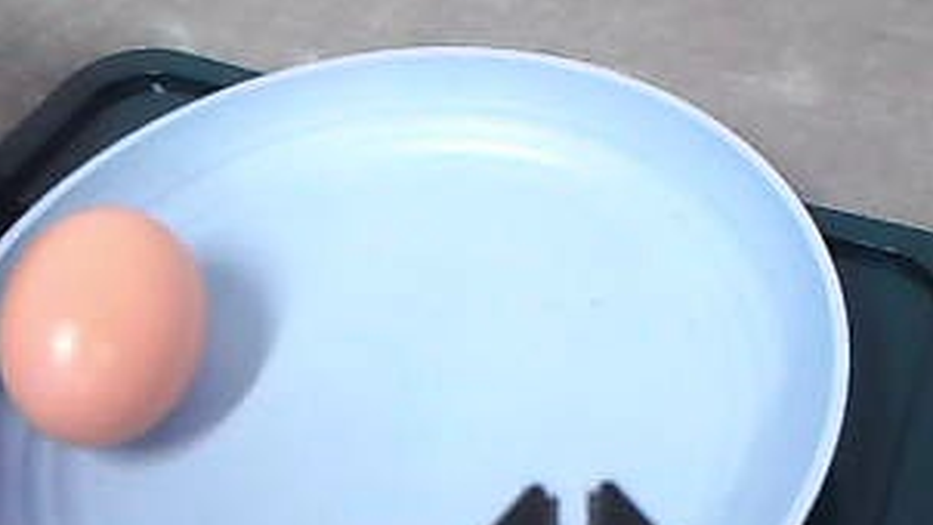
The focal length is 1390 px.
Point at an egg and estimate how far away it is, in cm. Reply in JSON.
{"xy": [103, 304], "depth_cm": 29.1}
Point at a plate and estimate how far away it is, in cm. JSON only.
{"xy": [502, 270], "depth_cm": 34.5}
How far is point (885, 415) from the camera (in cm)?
31.1
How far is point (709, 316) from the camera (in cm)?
32.5
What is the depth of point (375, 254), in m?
0.350
